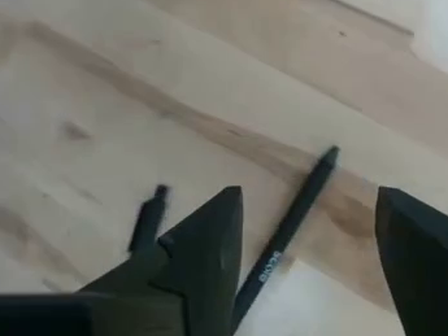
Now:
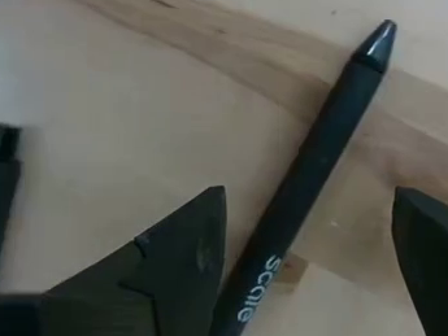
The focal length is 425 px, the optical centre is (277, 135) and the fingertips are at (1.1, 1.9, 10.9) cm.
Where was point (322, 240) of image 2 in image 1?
[302, 246]
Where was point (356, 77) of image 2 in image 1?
[320, 170]
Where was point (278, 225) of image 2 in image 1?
[281, 236]
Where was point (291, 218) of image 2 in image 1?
[287, 233]
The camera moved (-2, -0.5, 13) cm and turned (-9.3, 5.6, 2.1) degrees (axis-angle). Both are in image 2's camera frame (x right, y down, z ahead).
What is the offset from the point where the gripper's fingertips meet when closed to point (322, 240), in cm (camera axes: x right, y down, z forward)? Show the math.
In image 1: (302, 246)
Lens distortion: small
With the camera's turn undone = (302, 246) rotated by (9.3, -5.6, -2.1) degrees = (263, 174)
Shift in y = 174 - 240 = -66 px
Pixels from centre = 174 - 135 = 39 px
Depth = (focal length · move down - pixels from centre · move ahead) / shift = (425 · (-0.5) - 39 · 13) / (-66) = (-212.5 - 507) / (-66) = -719.5 / (-66) = 10.9 cm
Right of the camera = (x - centre x) · depth / focal length = (322 - 277) · 10.9 / 425 = 1.2 cm
Down from the camera = (y - centre y) · depth / focal length = (240 - 135) · 10.9 / 425 = 2.7 cm
From the fingertips = (right, down, depth) - fingertips = (1.2, 2.7, 10.9) - (1.1, 1.9, 10.9) = (0.1, 0.8, 0.0) cm
Between the fingers? yes
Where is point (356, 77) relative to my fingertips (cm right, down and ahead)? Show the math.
In image 1: (320, 170)
Lens distortion: small
With the camera's turn undone = (320, 170) rotated by (9.3, -5.6, -2.1) degrees = (278, 100)
Shift in x = 278 - 356 = -78 px
Pixels from centre = 278 - 277 = 1 px
Depth = (focal length · move right - pixels from centre · move ahead) / shift = (425 · (-2) - 1 · 13) / (-78) = (-850 - 13) / (-78) = -863 / (-78) = 11.1 cm
Right of the camera = (x - centre x) · depth / focal length = (356 - 277) · 11.1 / 425 = 2.1 cm
Down from the camera = (y - centre y) · depth / focal length = (77 - 135) · 11.1 / 425 = -1.5 cm
From the fingertips = (right, down, depth) - fingertips = (2.1, -1.5, 11.1) - (1.1, 1.9, 10.9) = (1.0, -3.4, 0.2) cm
Between the fingers? no
